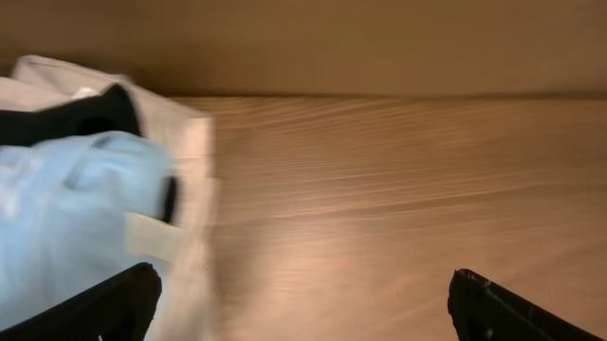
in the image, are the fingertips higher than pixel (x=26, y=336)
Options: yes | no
yes

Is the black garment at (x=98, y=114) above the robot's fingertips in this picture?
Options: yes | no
yes

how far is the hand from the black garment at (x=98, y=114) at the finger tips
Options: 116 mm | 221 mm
221 mm

